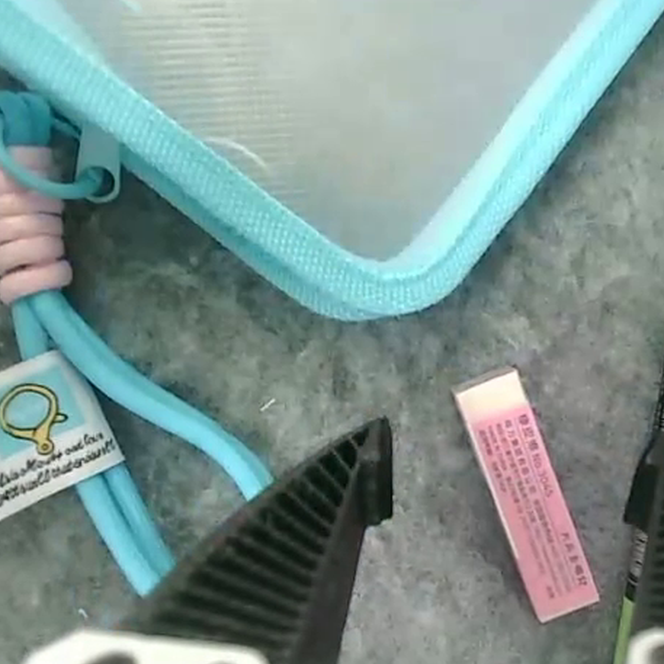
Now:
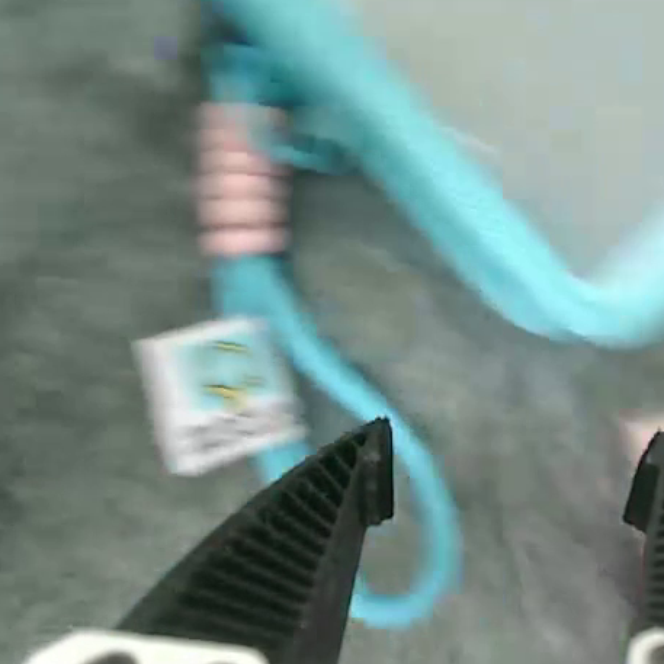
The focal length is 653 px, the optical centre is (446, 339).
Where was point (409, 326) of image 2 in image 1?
[214, 335]
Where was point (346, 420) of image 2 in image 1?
[167, 440]
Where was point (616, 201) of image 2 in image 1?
[401, 175]
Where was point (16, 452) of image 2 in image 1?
out of view
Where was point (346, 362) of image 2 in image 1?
[155, 383]
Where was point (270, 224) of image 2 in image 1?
[50, 261]
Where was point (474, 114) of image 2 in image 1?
[241, 117]
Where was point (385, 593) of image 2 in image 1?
hidden
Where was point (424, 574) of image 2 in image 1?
hidden
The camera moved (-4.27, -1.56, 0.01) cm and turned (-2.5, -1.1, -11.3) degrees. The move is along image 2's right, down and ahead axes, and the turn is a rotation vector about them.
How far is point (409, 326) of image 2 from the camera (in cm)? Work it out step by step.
Same point in image 1: (214, 335)
Lens distortion: small
Without the rotation = (214, 335) rotated by (2.5, 1.1, 11.3) degrees = (235, 263)
Disparity in x = 235 - 409 = -174 px
Pixels from centre = 235 - 446 = -211 px
Depth = (focal length · move right - pixels from centre · move ahead) / disparity = (653 · (-4.27) - (-211) · 0.01) / (-174) = (-2788.31 - (-2.11)) / (-174) = -2786.2 / (-174) = 16.0 cm
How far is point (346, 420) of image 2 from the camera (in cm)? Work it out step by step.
Same point in image 1: (167, 440)
Lens distortion: small
Without the rotation = (167, 440) rotated by (2.5, 1.1, 11.3) degrees = (171, 356)
Disparity in x = 171 - 346 = -175 px
Pixels from centre = 171 - 446 = -275 px
Depth = (focal length · move right - pixels from centre · move ahead) / disparity = (653 · (-4.27) - (-275) · 0.01) / (-175) = (-2788.31 - (-2.75)) / (-175) = -2785.56 / (-175) = 15.9 cm
